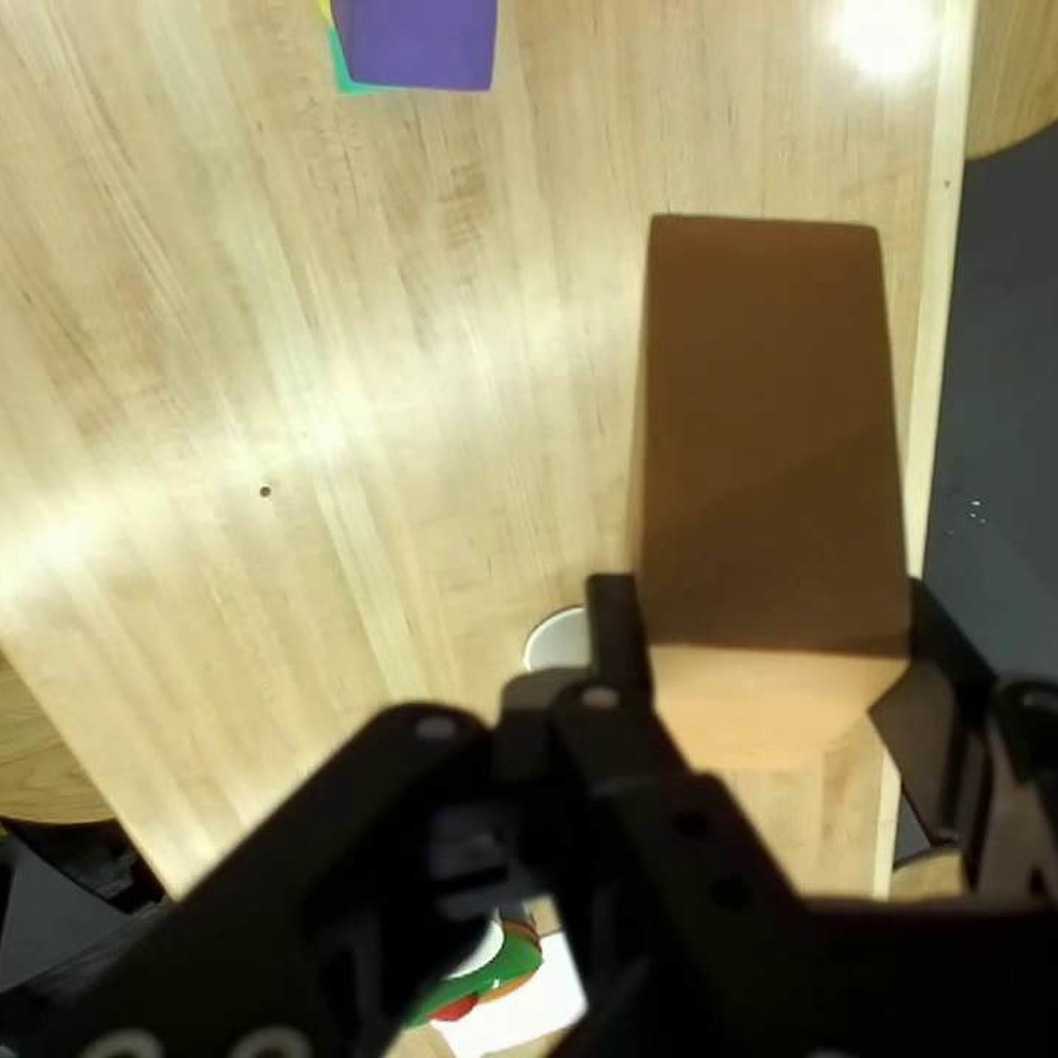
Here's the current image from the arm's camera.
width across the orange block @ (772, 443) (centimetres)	4
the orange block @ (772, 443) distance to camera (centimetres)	16
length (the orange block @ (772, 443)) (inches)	4
